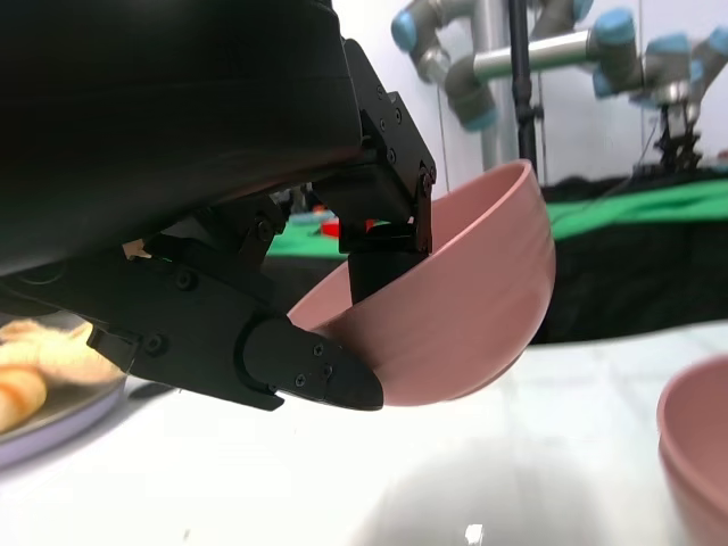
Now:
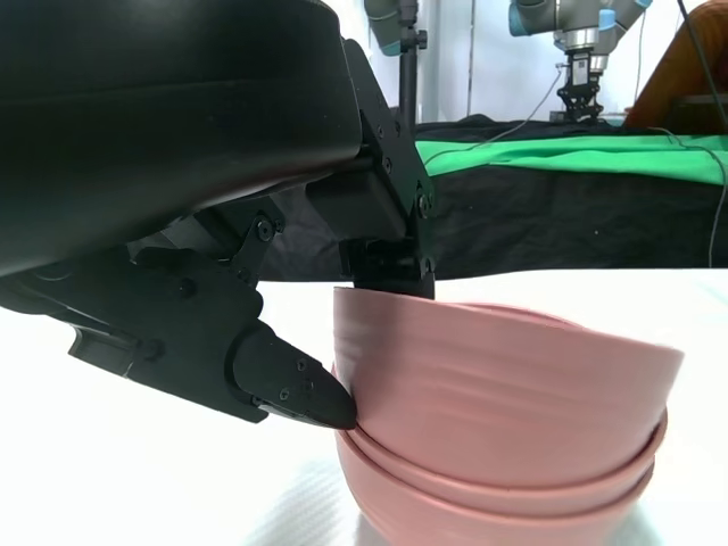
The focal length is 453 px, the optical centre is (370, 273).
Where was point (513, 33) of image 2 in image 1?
[599, 96]
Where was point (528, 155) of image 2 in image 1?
[655, 208]
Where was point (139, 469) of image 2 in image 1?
out of view
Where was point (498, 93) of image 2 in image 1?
[575, 154]
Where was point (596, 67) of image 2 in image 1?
[691, 117]
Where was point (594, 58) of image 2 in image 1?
[689, 108]
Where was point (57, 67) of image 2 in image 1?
on the gripper
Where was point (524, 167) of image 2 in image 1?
[657, 222]
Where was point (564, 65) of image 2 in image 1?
[658, 119]
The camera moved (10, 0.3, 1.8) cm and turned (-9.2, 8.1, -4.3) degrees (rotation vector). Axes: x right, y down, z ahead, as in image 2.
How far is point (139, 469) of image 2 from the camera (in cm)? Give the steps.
Same point in image 1: out of view, so can't triangulate
Depth by eye ≈ 22.7 cm
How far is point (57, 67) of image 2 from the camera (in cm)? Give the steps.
Same point in image 1: it moves with the camera, so can't triangulate
Depth by eye ≈ 5.3 cm
